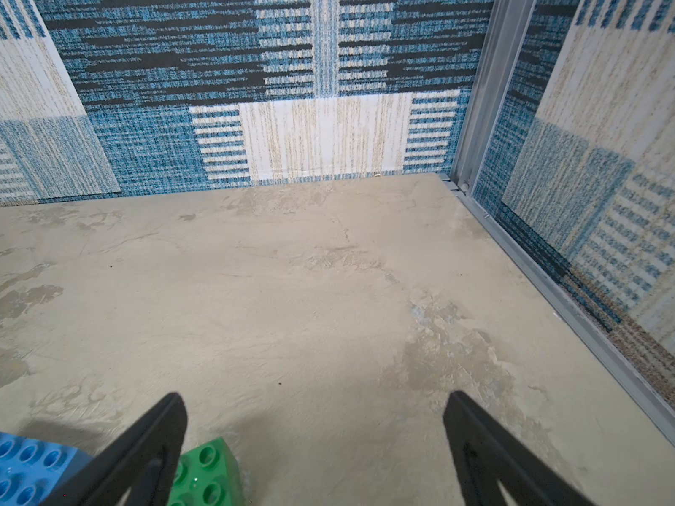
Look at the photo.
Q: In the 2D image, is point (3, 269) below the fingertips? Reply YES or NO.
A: NO.
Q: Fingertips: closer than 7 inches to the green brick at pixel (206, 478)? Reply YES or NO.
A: YES.
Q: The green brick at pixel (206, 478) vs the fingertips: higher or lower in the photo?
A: The green brick at pixel (206, 478) is lower in the photo.
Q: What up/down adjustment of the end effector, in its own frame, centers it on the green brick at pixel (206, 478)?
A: In the gripper frame, the vertical correction needed to align with the green brick at pixel (206, 478) is 6.9 centimeters down.
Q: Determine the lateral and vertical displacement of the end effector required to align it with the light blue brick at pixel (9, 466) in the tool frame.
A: It's 17.6 centimeters to the left and 8.9 centimeters down.
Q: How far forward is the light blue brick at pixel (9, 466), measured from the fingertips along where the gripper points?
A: About 3.0 centimeters along the axis.
